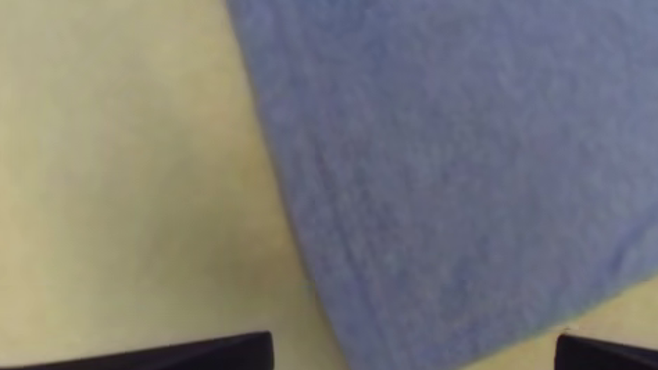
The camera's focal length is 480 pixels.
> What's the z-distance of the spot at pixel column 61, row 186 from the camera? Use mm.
145
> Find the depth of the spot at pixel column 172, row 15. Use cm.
14.4
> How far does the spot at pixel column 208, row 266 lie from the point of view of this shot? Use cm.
15.2
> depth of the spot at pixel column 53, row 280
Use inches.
5.8
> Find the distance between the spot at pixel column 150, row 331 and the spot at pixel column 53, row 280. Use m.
0.040
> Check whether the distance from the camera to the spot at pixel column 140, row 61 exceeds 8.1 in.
no
